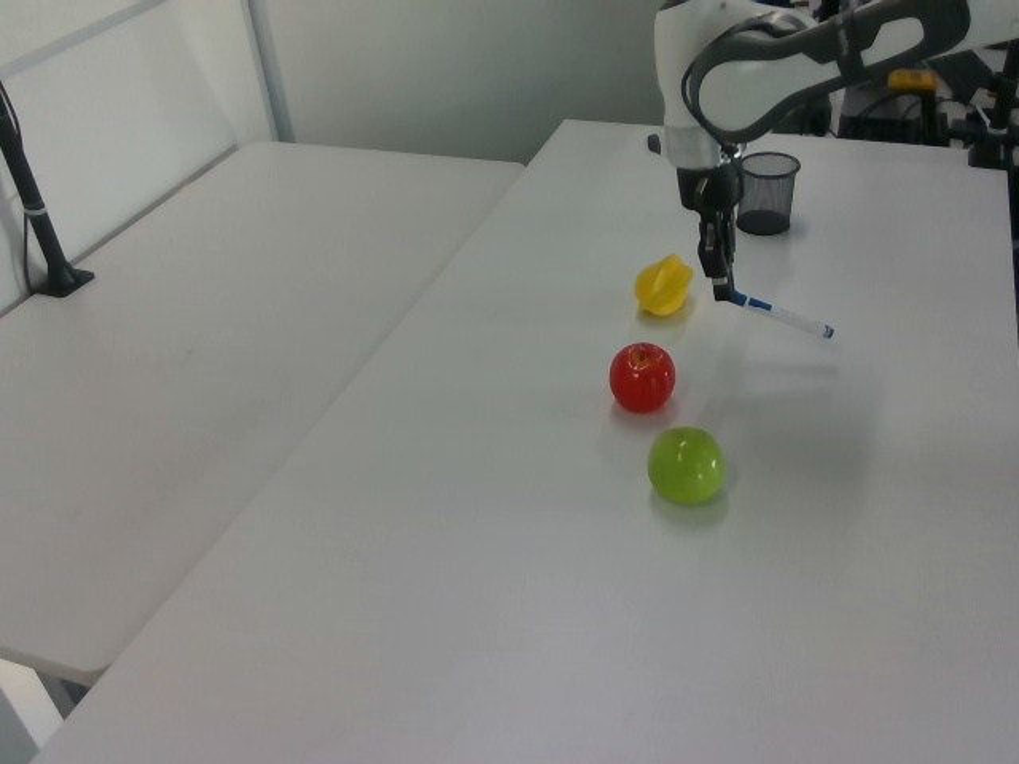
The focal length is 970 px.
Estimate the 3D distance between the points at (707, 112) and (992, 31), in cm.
25.4
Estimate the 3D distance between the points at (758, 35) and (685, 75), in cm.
10.8
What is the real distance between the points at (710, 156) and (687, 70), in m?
0.099
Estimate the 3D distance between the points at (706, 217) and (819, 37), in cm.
27.5
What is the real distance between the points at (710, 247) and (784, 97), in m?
0.229
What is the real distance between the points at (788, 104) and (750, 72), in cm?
4.7
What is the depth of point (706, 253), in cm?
111.8
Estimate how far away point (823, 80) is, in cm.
89.5
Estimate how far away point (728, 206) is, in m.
1.114
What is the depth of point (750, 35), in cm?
94.4
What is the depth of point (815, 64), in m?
0.890
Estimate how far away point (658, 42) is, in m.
1.043
